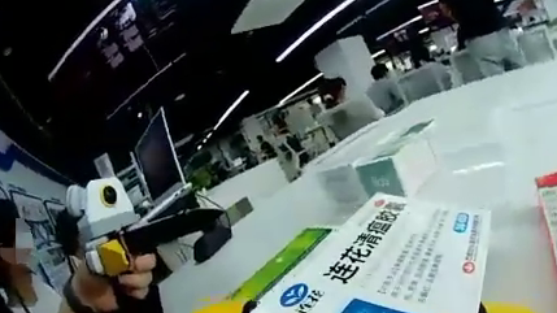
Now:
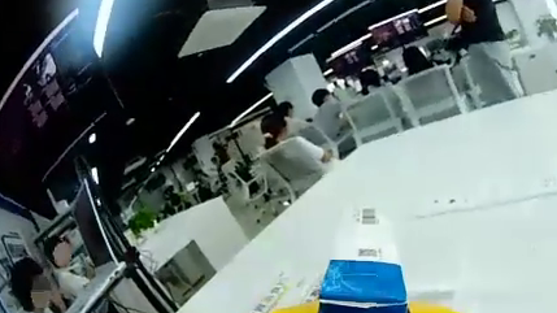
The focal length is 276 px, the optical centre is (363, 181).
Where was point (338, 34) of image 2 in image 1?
[385, 17]
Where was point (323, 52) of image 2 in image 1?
[372, 34]
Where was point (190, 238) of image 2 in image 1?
[242, 196]
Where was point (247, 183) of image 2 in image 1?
[298, 153]
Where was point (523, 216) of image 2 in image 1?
[554, 105]
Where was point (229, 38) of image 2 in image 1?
[279, 17]
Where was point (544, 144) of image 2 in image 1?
out of view
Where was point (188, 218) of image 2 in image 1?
[242, 180]
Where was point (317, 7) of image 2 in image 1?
out of view
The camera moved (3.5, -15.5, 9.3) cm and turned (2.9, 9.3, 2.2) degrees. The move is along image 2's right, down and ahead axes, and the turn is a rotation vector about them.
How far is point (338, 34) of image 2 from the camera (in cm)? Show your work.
Match in image 1: (385, 17)
Lens distortion: too large to triangulate
Estimated depth ~ 444.8 cm
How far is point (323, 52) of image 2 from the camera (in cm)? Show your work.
Match in image 1: (372, 34)
Lens distortion: too large to triangulate
Estimated depth ~ 462.9 cm
